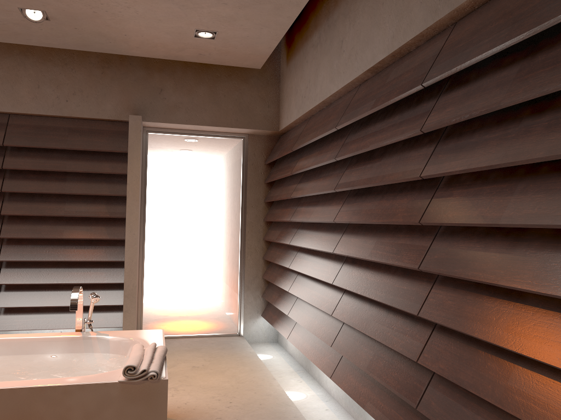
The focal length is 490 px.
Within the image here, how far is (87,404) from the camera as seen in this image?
73.1 inches

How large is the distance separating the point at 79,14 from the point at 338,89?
1.81 m

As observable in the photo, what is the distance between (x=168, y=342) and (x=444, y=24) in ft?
11.7

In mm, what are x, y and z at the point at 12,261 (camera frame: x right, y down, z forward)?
(-2237, 433, 4061)

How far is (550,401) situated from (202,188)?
3.77 meters

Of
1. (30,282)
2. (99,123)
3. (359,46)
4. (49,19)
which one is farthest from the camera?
(99,123)

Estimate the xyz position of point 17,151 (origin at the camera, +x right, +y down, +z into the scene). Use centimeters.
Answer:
(-221, -49, 407)

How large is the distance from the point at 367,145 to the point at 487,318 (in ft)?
3.81

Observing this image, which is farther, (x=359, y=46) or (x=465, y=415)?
(x=359, y=46)

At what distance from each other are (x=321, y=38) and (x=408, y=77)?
58.2 inches

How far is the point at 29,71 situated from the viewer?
4.10 m

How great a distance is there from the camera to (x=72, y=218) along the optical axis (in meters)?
4.18

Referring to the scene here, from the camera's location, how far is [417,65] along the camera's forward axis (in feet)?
7.22

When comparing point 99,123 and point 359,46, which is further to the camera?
point 99,123

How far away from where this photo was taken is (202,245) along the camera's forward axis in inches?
186

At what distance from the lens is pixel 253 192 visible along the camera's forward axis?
4.83 m

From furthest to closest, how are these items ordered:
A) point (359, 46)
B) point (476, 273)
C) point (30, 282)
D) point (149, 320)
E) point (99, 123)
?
point (149, 320)
point (99, 123)
point (30, 282)
point (359, 46)
point (476, 273)

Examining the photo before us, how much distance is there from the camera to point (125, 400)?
1891 mm

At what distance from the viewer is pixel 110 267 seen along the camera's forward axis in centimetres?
423

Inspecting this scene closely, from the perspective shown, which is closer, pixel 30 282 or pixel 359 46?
pixel 359 46

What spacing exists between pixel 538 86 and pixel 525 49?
0.27 m

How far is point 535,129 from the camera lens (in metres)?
1.46

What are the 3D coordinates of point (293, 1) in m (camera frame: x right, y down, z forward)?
(0.08, -1.29, 3.00)
